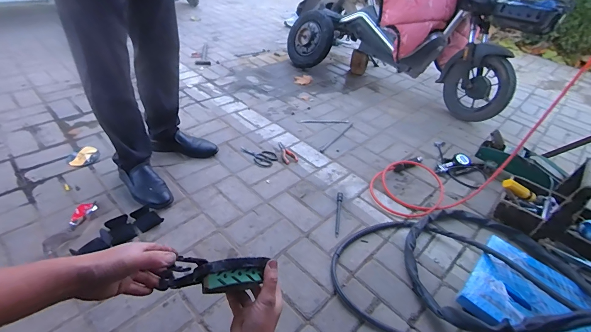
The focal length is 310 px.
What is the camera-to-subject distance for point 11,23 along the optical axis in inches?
79.03

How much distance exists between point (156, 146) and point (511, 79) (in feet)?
5.34

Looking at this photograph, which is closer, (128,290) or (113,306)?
(128,290)

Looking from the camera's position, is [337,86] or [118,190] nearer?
[118,190]

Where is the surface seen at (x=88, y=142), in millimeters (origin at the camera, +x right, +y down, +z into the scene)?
(-852, -96, 1263)

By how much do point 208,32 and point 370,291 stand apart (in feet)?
7.25

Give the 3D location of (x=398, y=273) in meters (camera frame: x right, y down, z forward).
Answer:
(0.306, 0.320, 0.911)

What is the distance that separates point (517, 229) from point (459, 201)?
7.46 inches

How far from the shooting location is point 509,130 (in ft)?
5.32

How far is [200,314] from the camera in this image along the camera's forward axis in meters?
0.79

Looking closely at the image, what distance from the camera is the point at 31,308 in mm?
358

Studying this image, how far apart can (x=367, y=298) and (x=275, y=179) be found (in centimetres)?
54.8

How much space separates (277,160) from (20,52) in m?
1.77

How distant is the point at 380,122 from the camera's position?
1.59m

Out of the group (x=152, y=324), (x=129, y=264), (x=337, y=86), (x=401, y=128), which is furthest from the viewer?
(x=337, y=86)

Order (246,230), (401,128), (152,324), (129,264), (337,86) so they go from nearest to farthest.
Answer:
1. (129,264)
2. (152,324)
3. (246,230)
4. (401,128)
5. (337,86)

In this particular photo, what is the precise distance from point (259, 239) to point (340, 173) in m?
0.46

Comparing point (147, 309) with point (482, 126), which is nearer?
point (147, 309)

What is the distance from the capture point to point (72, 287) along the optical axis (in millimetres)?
378

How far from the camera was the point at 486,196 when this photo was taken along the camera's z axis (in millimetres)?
1193

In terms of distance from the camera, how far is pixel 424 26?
1532 mm

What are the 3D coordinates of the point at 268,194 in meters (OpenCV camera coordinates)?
(-0.098, 0.103, 1.129)

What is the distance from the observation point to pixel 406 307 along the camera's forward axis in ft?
2.74
